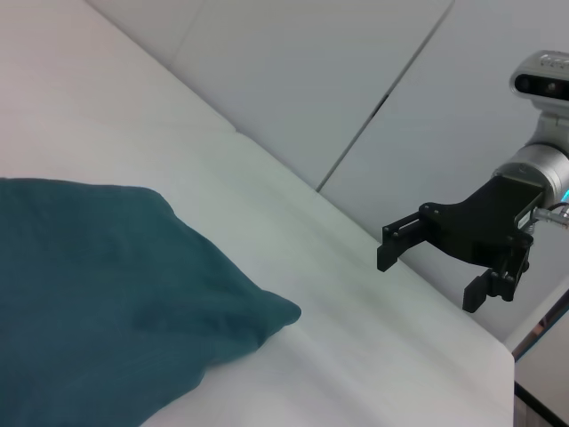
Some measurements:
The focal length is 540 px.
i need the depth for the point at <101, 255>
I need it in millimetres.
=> 422 mm
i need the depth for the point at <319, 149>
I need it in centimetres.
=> 94.0 cm
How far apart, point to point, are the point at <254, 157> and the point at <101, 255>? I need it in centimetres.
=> 50.3 cm
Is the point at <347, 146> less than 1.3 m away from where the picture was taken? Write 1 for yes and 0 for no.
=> 1
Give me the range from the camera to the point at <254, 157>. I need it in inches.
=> 35.4 in
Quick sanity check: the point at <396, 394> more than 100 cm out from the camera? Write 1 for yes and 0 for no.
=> 0
